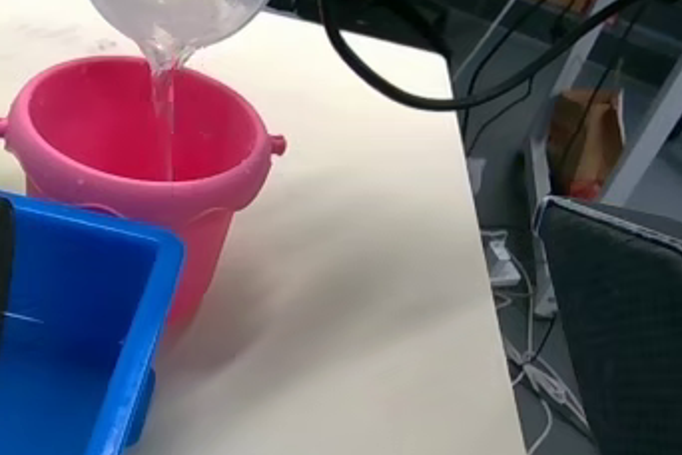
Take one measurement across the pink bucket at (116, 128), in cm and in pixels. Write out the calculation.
Real size ≈ 10.6 cm
Edge pixels: (50, 68), (228, 229)
Size in the image = √((228 - 50)² + (229 - 68)²) = 240 px
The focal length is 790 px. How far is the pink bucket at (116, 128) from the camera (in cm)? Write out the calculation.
Distance = focal length × real size / size in the image = 790 × 10.6 / 240 = 34.9 cm
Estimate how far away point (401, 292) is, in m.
0.407
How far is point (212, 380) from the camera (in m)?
0.335
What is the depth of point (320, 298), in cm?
38.9
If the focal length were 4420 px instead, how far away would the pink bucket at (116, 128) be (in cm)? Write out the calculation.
Distance = focal length × real size / size in the image = 4420 × 10.6 / 240 = 195.2 cm
